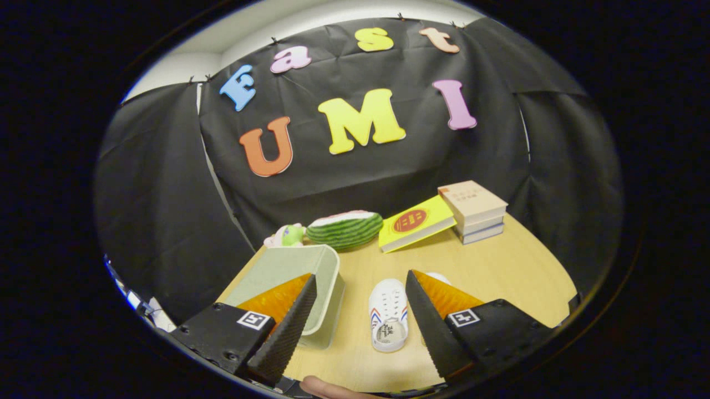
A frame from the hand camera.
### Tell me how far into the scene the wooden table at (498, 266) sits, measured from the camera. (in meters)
0.358

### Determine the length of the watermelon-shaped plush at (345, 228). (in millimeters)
292

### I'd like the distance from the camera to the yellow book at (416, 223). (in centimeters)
59.2

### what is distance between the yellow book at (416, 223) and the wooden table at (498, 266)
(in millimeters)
335

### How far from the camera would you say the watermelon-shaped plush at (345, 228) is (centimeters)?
61.0

